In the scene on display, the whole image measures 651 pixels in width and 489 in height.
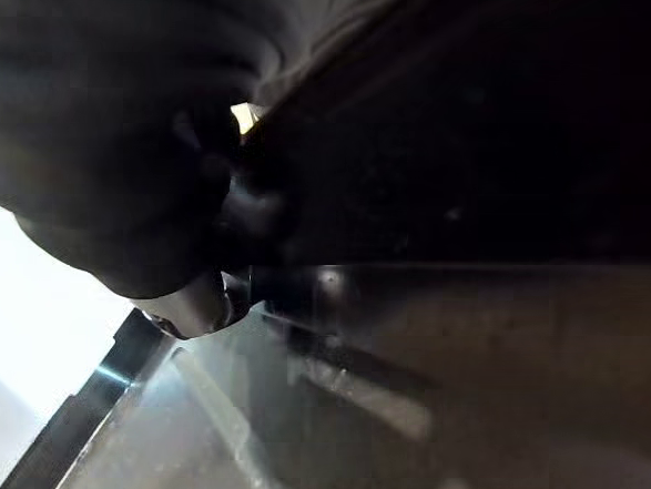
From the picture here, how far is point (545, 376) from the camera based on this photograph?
5.8 cm

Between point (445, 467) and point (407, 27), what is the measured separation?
8.6 cm

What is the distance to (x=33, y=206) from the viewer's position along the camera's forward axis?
0.200ft

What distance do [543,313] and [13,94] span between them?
8.8 cm

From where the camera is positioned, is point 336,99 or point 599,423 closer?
point 599,423

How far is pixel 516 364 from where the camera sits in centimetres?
6.1

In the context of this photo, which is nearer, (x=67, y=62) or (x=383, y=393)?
(x=67, y=62)

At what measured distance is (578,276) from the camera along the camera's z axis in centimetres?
6.0

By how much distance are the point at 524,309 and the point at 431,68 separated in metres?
0.050

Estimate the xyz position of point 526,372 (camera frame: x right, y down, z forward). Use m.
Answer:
(0.035, 0.022, 0.060)

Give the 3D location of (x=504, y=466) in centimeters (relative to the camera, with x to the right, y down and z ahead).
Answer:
(3.2, 3.9, 6.1)

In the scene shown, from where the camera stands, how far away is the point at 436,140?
79 millimetres

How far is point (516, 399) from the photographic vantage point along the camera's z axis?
6.3 cm

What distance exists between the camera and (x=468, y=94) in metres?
0.073

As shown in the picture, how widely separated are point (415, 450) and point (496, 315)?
34 mm

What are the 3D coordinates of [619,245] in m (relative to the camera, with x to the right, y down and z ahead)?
(0.049, 0.000, 0.060)

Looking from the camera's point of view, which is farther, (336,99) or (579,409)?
(336,99)

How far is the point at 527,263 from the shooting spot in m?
0.068

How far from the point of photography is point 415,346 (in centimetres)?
7.8

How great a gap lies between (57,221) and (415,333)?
0.075 meters
